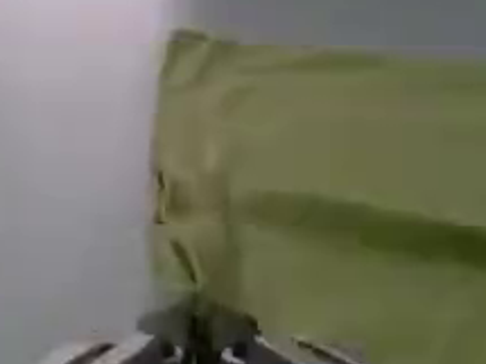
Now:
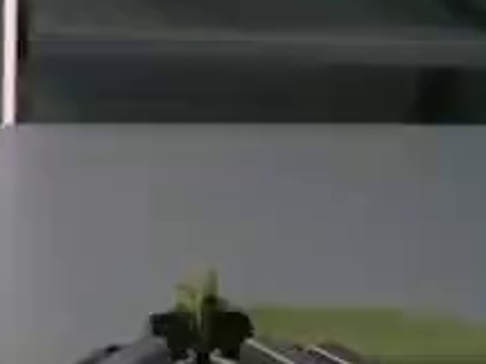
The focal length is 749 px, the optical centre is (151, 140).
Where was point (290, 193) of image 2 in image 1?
[364, 0]
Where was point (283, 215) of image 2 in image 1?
[349, 11]
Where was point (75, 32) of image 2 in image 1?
out of view
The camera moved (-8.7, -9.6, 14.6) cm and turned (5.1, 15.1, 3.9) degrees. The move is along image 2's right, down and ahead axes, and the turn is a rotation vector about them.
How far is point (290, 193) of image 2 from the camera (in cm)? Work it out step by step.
In image 1: (364, 0)
Lens distortion: small
Corrected for the turn = (364, 0) rotated by (-5.1, -15.1, -3.9) degrees = (153, 65)
Shift in x = 153 - 290 = -137 px
Pixels from centre = 153 - 151 = 2 px
Depth = (focal length × move right - pixels from centre × move ahead) / shift = (749 × (-8.7) - 2 × 14.6) / (-137) = (-6516.3 - 29.2) / (-137) = -6545.5 / (-137) = 47.8 cm
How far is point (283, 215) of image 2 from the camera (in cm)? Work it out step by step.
In image 1: (349, 11)
Lens distortion: small
Corrected for the turn = (349, 11) rotated by (-5.1, -15.1, -3.9) degrees = (140, 76)
Shift in x = 140 - 283 = -143 px
Pixels from centre = 140 - 151 = -11 px
Depth = (focal length × move right - pixels from centre × move ahead) / shift = (749 × (-8.7) - (-11) × 14.6) / (-143) = (-6516.3 - (-160.6)) / (-143) = -6355.7 / (-143) = 44.4 cm
